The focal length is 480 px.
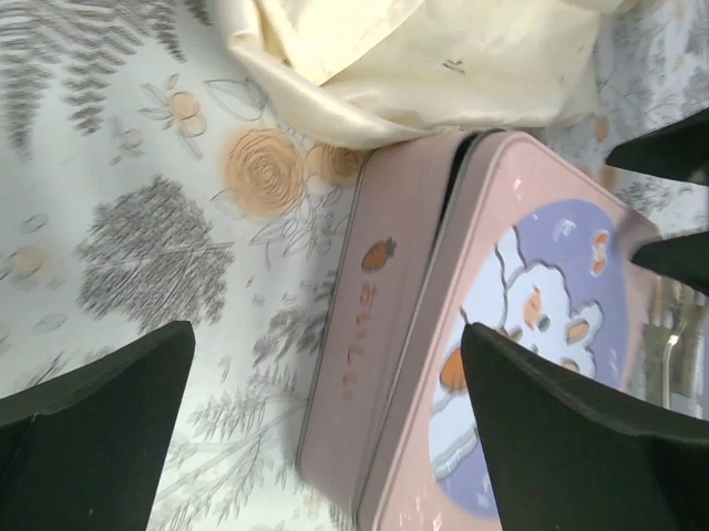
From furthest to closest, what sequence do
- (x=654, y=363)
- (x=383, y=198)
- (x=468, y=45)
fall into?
(x=654, y=363), (x=468, y=45), (x=383, y=198)

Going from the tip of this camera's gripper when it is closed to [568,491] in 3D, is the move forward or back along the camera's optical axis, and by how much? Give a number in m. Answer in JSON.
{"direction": "back", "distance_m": 0.064}

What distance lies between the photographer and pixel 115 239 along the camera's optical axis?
16.9 cm

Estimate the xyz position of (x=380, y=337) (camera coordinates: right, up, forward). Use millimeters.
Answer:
(10, -30, 196)

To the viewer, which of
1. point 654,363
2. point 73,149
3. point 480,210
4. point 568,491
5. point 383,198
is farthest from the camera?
point 654,363

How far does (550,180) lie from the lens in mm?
210

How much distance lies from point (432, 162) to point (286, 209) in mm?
66

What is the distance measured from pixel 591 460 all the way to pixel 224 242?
15.4 cm

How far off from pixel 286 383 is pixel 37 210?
0.402 feet

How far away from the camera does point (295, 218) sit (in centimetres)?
21.3

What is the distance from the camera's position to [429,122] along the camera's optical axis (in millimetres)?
227

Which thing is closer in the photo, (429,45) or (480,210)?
(480,210)

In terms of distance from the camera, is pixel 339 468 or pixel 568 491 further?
pixel 339 468

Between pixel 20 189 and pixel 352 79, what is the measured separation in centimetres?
13.3

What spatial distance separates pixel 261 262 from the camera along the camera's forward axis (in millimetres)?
205

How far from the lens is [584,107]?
12.08 inches

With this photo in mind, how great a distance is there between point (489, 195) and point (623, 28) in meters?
0.277

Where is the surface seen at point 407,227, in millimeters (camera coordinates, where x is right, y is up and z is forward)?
(21, 16, 197)

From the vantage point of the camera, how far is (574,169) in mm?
219

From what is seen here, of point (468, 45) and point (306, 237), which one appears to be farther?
point (468, 45)

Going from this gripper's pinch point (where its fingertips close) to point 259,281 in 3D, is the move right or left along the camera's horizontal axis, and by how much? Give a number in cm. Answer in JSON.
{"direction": "left", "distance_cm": 3.3}

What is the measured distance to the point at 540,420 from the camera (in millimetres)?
96

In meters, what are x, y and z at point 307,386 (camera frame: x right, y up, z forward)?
(-0.023, -0.058, 0.225)

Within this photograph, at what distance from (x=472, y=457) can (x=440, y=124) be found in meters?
0.156

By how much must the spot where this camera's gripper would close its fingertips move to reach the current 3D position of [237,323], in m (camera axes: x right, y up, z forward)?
(-0.042, -0.004, 0.052)

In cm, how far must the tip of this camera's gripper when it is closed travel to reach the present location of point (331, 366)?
6.9

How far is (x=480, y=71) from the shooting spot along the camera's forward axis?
10.05 inches
